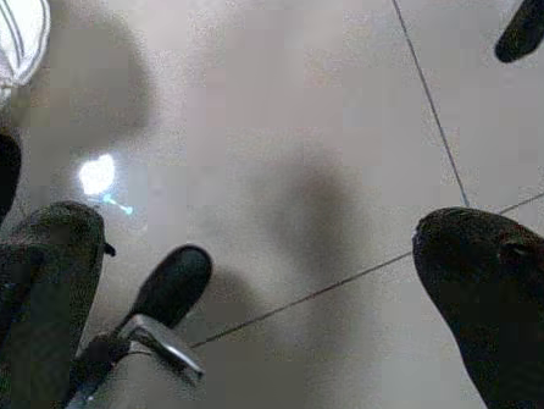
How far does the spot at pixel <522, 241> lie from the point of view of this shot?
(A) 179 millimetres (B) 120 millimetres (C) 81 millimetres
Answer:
C
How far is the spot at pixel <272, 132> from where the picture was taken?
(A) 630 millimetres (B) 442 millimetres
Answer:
A
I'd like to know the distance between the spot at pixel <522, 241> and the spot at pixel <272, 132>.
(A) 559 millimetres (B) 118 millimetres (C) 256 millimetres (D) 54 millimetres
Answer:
A
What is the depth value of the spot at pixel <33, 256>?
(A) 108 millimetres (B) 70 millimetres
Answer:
B
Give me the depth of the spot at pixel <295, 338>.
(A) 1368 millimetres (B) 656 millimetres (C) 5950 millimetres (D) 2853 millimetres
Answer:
B
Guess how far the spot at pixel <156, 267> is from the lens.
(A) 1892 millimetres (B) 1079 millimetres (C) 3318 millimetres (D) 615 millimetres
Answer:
D
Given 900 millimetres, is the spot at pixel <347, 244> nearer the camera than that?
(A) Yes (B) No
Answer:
A
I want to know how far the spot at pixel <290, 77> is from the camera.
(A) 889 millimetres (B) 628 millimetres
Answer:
B
